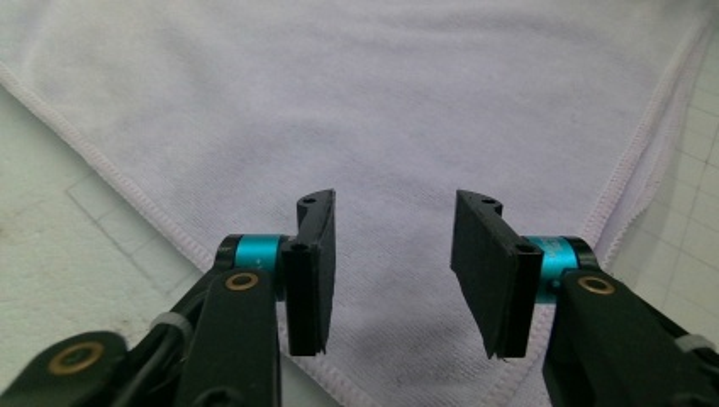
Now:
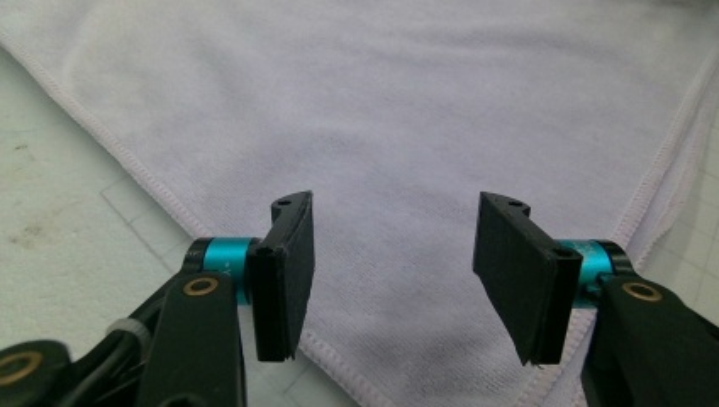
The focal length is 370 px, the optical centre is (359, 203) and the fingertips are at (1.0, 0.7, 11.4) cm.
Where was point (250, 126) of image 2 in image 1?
[220, 117]
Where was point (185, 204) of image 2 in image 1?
[154, 199]
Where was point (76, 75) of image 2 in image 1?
[37, 68]
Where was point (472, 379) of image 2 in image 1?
[447, 367]
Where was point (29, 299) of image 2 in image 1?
out of view
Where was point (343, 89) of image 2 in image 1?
[317, 77]
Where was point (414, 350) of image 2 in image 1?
[389, 340]
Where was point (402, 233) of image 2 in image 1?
[377, 222]
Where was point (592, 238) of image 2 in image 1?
[565, 227]
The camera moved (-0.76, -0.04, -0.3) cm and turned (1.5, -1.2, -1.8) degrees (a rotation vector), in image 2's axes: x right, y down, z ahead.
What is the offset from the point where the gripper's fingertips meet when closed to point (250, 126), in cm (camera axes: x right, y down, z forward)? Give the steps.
Same point in image 1: (220, 117)
Lens distortion: small
Corrected for the turn = (220, 117) rotated by (-1.5, 1.2, 1.8) degrees = (232, 124)
Disparity in x = 232 - 250 = -18 px
Pixels from centre = 232 - 359 = -127 px
Depth = (focal length × move right - pixels from centre × move ahead) / disparity = (370 × (-0.76) - (-127) × (-0.3)) / (-18) = (-281.2 - 38.1) / (-18) = -319.3 / (-18) = 17.7 cm
Right of the camera = (x - centre x) × depth / focal length = (250 - 359) × 17.7 / 370 = -5.2 cm
Down from the camera = (y - centre y) × depth / focal length = (126 - 203) × 17.7 / 370 = -3.7 cm
Offset = (right, down, depth) - fingertips = (-5.2, -3.7, 17.7) - (1.0, 0.7, 11.4) = (-6.2, -4.4, 6.3) cm
Between the fingers? no
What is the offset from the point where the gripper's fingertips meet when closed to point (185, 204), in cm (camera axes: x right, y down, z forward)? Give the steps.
Same point in image 1: (154, 199)
Lens distortion: small
Corrected for the turn = (154, 199) rotated by (-1.5, 1.2, 1.8) degrees = (164, 202)
Disparity in x = 164 - 185 = -21 px
Pixels from centre = 164 - 359 = -195 px
Depth = (focal length × move right - pixels from centre × move ahead) / disparity = (370 × (-0.76) - (-195) × (-0.3)) / (-21) = (-281.2 - 58.5) / (-21) = -339.7 / (-21) = 16.2 cm
Right of the camera = (x - centre x) × depth / focal length = (185 - 359) × 16.2 / 370 = -7.6 cm
Down from the camera = (y - centre y) × depth / focal length = (204 - 203) × 16.2 / 370 = 0.0 cm
Offset = (right, down, depth) - fingertips = (-7.6, 0.0, 16.2) - (1.0, 0.7, 11.4) = (-8.6, -0.7, 4.8) cm
Between the fingers? no
